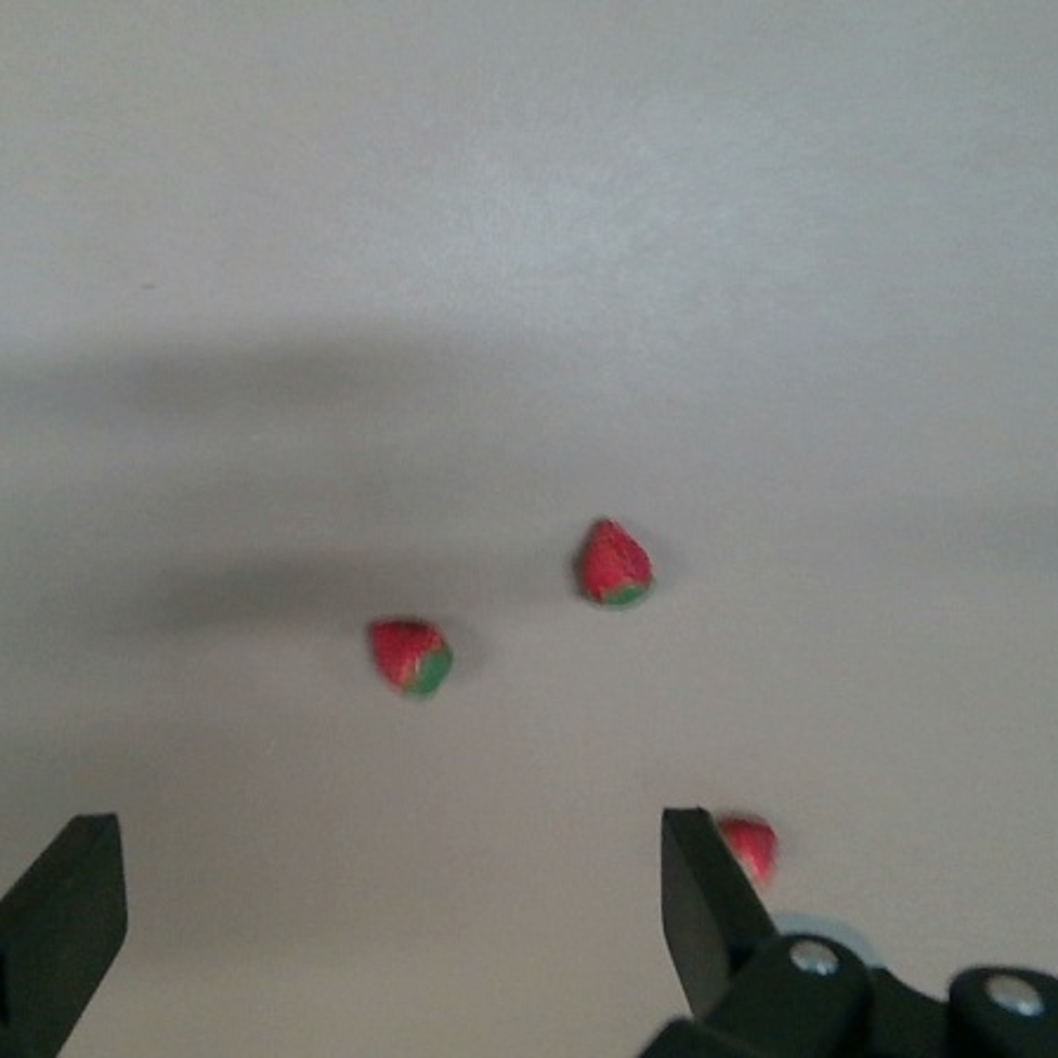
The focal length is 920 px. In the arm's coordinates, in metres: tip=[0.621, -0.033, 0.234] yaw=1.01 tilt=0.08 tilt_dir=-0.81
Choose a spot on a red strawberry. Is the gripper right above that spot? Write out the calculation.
Red strawberry: pixel (615, 563)
Going straight down, the gripper lands at: (436, 520)
Error right in the picture ≈ 0.076 m
Error up in the picture ≈ -0.015 m
Picture right, in the arm's axes = (cos(yaw), sin(yaw)) = (cos(1.01), sin(1.01)) = (0.532, 0.847)
Picture up, in the arm's axes = (-sin(yaw), cos(yaw)) = (-0.847, 0.532)
Move = error right * picture right + error up * picture up = 0.076 * (0.532, 0.847) + (-0.015) * (-0.847, 0.532) = (0.053, 0.056) m
New position = tip + move = (0.621, -0.033) + (0.053, 0.056) = (0.674, 0.023) m
Length of the move = sqrt(0.053^2 + 0.056^2) = 0.077 m
Lined up (within 0.02 m)? 0.077 >= 0.02, so no
